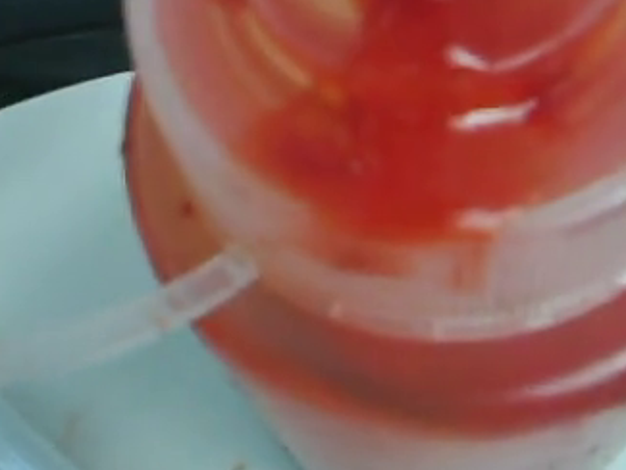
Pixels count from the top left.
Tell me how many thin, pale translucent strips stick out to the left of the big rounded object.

There is one.

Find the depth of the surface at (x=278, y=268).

0.085 m

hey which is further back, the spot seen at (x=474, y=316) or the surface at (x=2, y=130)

the surface at (x=2, y=130)

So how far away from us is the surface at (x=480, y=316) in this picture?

0.084 m

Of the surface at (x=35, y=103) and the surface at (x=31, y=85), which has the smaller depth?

the surface at (x=31, y=85)

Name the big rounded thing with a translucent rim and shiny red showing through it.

A plastic container

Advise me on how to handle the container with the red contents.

Keep it upright and grip it gently but firmly, as it may be wet or slippery and could spill.

